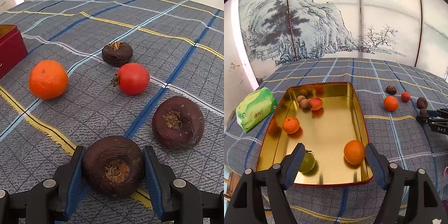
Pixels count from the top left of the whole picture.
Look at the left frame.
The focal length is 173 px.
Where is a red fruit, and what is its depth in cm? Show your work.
Location: (134, 79)
Edge pixels: (117, 71), (147, 87)
Span in the image = √((147 − 117)² + (87 − 71)²) = 34 px
Real span ≈ 3.1 cm
Distance from the camera = focal length × real span / span in the image = 173 × 3.1 / 34 = 15.8 cm
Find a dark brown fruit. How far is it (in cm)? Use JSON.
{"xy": [114, 169], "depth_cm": 10.0}
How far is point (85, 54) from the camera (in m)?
0.221
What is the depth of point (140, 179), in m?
0.103
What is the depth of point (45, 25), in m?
0.309
